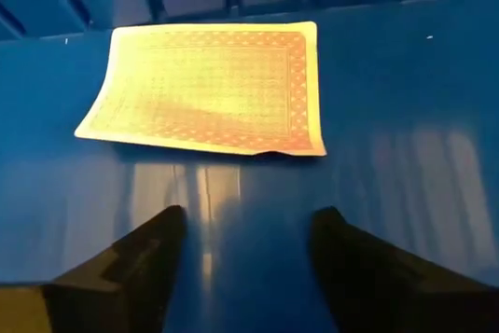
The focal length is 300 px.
Input: Would you need to slide right to line up with the patterned card?
A: Yes B: No
Output: B
Input: What is the forward (approach-axis) distance from the jaw tips to the patterned card?
A: 29 millimetres B: 6 millimetres C: 3 millimetres D: 13 millimetres
Output: A
Input: Vertically, in the gripper's view, how far is the patterned card from the jaws' center line?
A: down by 43 millimetres B: up by 43 millimetres
Output: B
